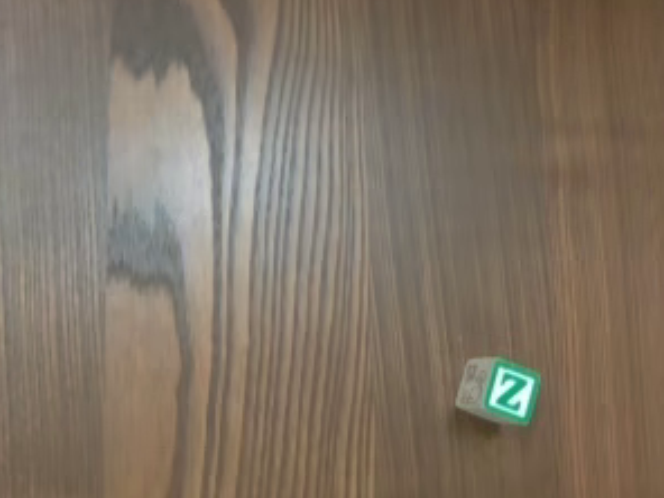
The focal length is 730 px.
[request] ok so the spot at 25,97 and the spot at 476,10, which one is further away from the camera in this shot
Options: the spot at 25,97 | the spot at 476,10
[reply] the spot at 476,10
